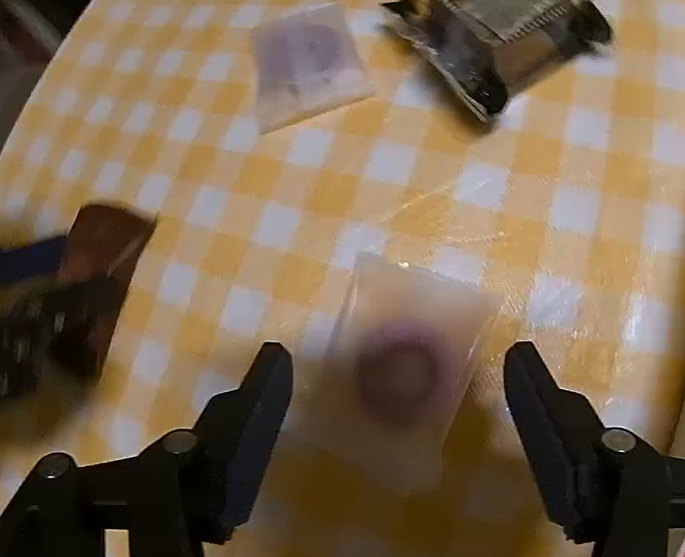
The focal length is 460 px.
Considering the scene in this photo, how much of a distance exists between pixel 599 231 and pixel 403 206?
0.254 feet

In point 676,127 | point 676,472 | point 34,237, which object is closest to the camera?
point 676,472

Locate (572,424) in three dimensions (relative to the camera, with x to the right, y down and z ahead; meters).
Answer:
(0.044, 0.030, 0.080)

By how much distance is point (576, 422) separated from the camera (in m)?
0.080

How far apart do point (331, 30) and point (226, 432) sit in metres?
0.198

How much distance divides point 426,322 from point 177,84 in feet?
0.628

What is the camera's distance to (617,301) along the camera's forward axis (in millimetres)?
144

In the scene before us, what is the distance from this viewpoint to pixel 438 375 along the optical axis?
0.159 m

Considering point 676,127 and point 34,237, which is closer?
point 676,127

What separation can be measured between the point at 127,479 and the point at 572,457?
83 mm

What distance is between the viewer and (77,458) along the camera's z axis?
199mm

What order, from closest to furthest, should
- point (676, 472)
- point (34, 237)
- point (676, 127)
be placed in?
point (676, 472) → point (676, 127) → point (34, 237)

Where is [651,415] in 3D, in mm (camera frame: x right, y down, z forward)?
(106, 52, 130)

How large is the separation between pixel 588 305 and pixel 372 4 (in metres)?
0.179

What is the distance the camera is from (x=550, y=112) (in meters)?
0.166

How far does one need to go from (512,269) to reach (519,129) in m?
0.059

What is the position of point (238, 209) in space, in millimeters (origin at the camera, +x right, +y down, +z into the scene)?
(-47, -30, 200)

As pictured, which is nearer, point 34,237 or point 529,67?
point 529,67

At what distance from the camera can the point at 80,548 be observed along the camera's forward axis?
0.059 metres

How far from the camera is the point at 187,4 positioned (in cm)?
25.3

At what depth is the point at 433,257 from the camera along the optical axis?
0.169 meters

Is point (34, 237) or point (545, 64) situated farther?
point (34, 237)

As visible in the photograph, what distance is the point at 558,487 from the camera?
0.072 meters
